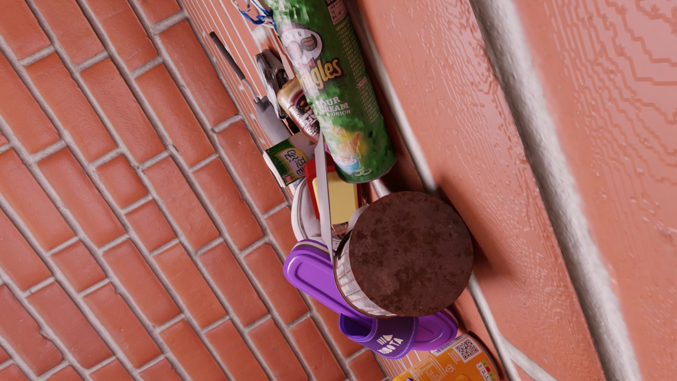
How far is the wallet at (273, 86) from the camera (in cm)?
91.6
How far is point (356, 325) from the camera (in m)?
0.648
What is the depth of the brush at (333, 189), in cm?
78.9
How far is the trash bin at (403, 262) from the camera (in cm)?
56.7
